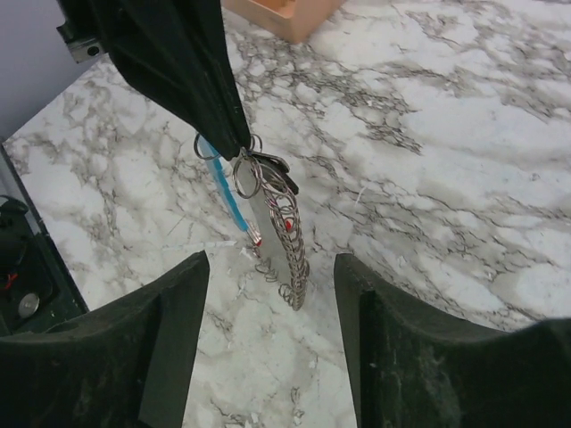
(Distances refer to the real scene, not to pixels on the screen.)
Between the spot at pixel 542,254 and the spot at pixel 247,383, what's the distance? The distance separating the spot at pixel 542,254 and the spot at pixel 247,383 is roughly 28.0 cm.
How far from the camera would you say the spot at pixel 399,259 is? The depth of the spot at pixel 399,259 is 32.5 cm.
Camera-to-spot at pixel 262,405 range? The camera is separated from the spot at pixel 262,405 by 30.6 cm.
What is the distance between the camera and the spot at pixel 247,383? The spot at pixel 247,383 appears at a camera distance of 31.8 cm.
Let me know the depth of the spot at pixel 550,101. Relative to the camera, the spot at pixel 550,101 sits at a depth of 34.6 cm.
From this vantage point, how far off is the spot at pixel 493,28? The camera's distance to the spot at pixel 493,28 comes out to 40.1 cm.
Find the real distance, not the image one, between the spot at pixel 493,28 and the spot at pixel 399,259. A string stretched from the spot at pixel 493,28 to the spot at pixel 399,259 would measure 30.0 cm.
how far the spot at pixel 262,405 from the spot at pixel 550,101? The segment joining the spot at pixel 262,405 and the spot at pixel 550,101 has a length of 40.2 cm.
